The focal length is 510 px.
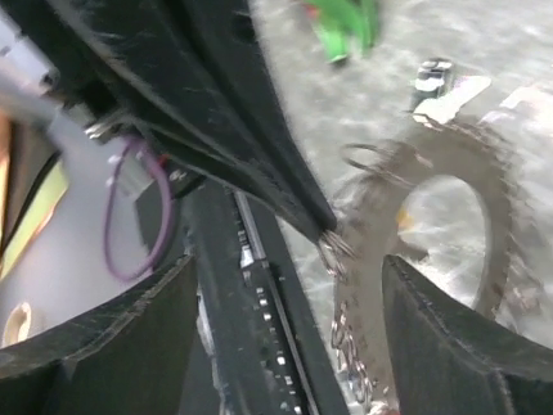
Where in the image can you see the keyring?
(499, 198)

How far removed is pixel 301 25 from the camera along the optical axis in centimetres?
50.3

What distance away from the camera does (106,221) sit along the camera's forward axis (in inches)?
24.18

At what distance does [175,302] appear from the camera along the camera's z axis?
12.3 centimetres

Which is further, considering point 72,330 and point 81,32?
point 81,32

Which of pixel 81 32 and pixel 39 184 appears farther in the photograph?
pixel 39 184

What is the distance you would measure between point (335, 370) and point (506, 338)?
0.285 metres

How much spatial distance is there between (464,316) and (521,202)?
0.793 ft

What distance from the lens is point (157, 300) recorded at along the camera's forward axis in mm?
109

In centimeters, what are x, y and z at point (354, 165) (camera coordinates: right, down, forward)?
(6.2, -3.4, 40.0)

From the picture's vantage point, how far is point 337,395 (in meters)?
0.347

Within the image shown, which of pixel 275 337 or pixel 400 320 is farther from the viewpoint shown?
pixel 275 337

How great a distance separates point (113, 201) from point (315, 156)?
0.297 m

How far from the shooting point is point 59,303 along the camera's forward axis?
0.623m

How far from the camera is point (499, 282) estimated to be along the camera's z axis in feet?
0.977

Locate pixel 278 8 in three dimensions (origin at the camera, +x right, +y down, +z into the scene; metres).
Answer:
(0.002, -0.213, 0.538)

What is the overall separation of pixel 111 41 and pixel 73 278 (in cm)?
54.2

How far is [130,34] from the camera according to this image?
0.135m
